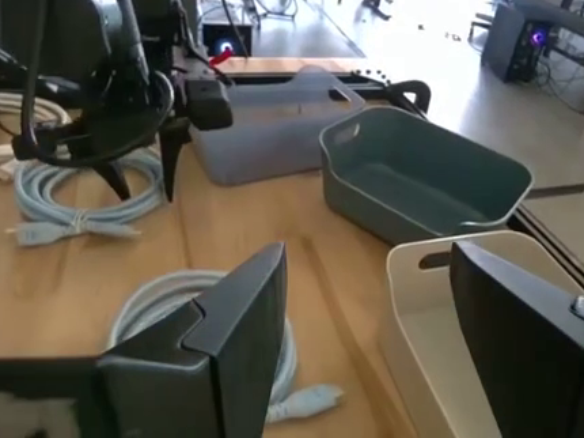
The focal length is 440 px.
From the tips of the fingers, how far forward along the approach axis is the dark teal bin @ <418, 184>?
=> 416 mm in the pointing direction.
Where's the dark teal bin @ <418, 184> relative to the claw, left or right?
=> right
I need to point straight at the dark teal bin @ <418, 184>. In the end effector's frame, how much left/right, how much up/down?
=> Move the gripper 88 mm right and 129 mm down.
